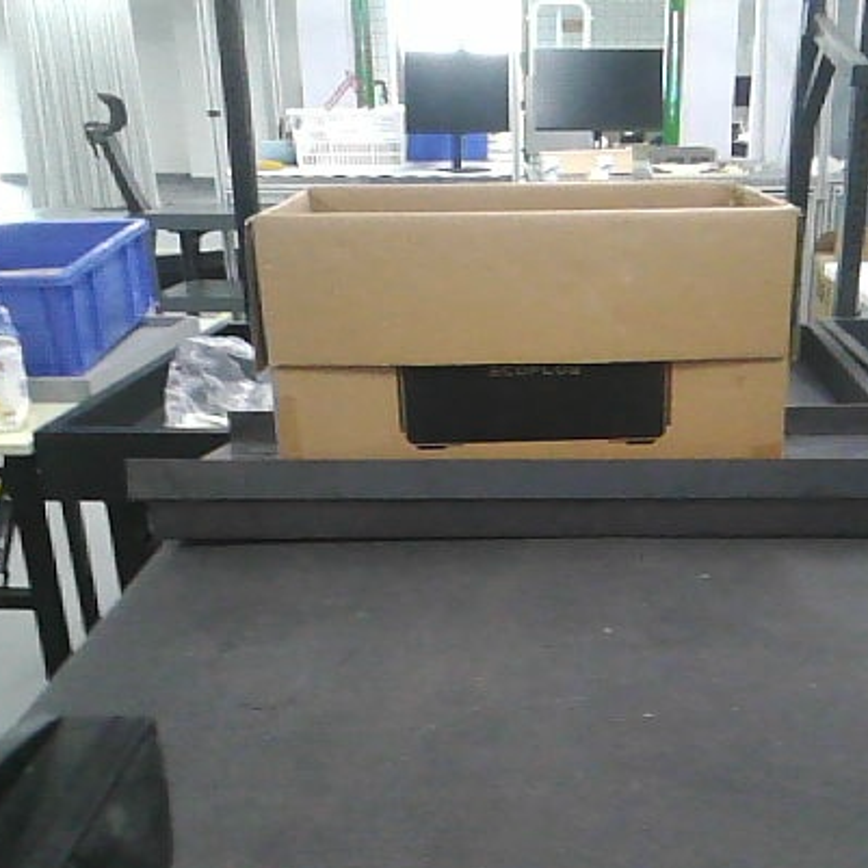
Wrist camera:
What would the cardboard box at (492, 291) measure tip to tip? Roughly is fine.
446 mm.

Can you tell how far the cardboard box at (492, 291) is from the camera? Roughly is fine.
917 mm.

